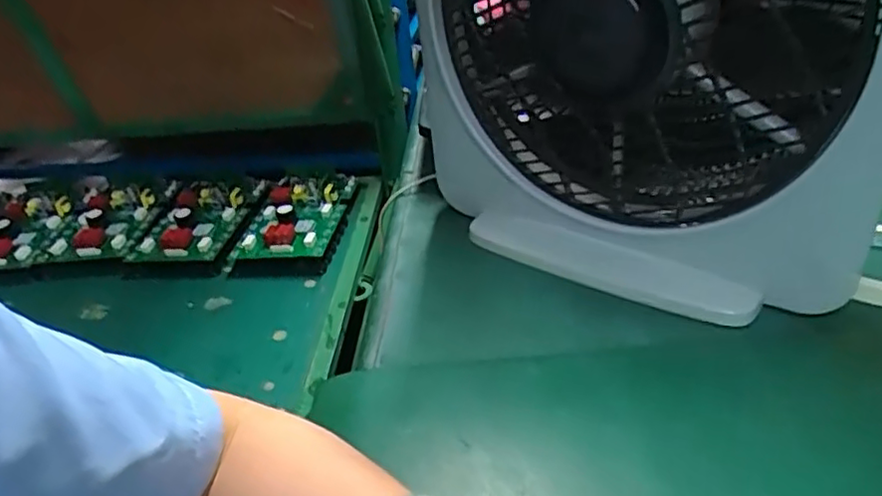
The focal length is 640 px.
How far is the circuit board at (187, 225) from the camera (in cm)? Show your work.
Edge pixels: (124, 260), (269, 182)
Actual size ~ 23.1 cm
Apparent size = sqrt((269 - 124)**2 + (260 - 182)**2) = 165 px
Depth = focal length * actual size / apparent size = 640 * 23.1 / 165 = 89.6 cm
